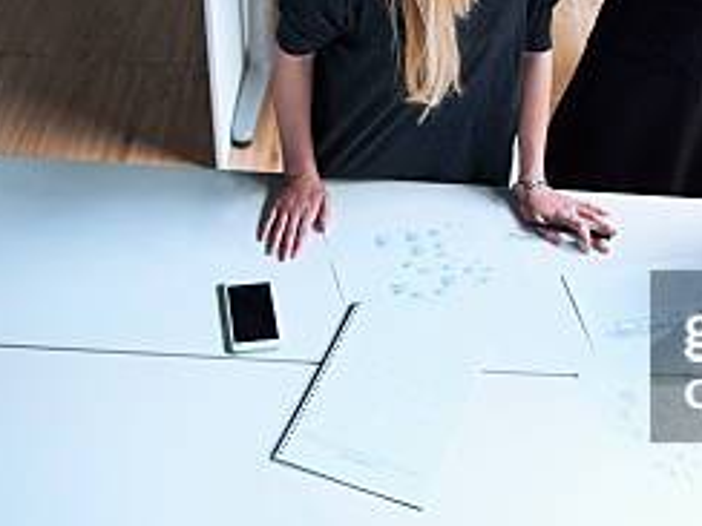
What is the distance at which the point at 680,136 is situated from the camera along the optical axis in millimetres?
2120

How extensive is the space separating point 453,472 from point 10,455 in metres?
0.53

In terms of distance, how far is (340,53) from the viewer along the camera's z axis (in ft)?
5.59

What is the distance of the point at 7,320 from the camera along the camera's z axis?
5.33 ft

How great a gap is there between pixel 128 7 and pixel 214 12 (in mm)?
918

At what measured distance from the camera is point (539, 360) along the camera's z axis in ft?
5.24

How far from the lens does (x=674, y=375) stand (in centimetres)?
158

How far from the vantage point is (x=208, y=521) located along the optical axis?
4.67ft

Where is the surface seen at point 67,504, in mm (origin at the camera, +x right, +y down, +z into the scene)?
(-321, 275, 1439)

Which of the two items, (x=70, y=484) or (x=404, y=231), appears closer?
(x=70, y=484)

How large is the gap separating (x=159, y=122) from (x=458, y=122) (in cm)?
159

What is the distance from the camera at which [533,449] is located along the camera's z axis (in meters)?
1.50

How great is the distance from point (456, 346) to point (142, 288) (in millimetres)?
437

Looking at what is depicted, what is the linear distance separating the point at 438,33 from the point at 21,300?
26.0 inches

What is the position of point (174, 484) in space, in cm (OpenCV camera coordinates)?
(-20, 26, 146)

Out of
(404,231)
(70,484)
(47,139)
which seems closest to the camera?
(70,484)

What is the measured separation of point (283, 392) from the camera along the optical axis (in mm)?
1552

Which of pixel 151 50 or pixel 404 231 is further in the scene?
pixel 151 50

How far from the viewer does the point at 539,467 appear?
1481 millimetres

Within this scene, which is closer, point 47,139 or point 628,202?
point 628,202

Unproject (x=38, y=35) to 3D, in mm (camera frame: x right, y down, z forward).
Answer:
(-899, -665, 3520)

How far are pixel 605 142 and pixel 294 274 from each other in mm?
778

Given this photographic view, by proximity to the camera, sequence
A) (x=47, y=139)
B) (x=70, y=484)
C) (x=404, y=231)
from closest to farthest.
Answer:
1. (x=70, y=484)
2. (x=404, y=231)
3. (x=47, y=139)
